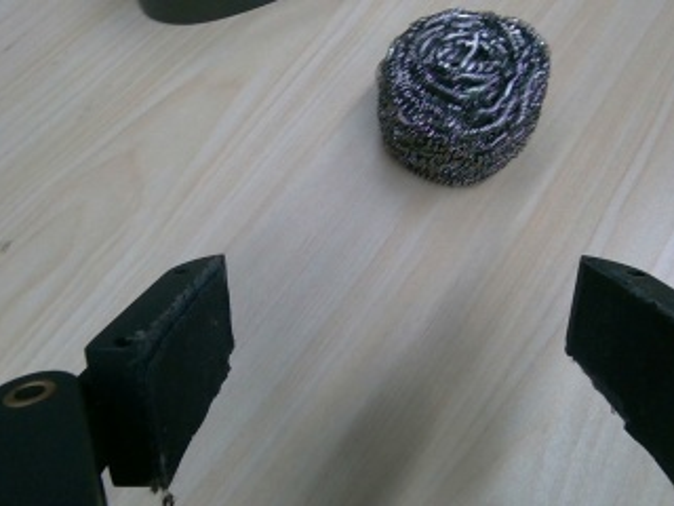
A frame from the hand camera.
Locate a steel wool scourer with one point. Answer: x=464, y=95
Find the depth of the spot at x=163, y=258. (Unit: cm) Reply in plain English. Answer: The distance from the camera to the spot at x=163, y=258 comes out to 17.3cm.
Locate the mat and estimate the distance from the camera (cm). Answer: I don't see the mat anywhere in the frame.
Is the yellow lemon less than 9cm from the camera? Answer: There isn't a yellow lemon in this view.
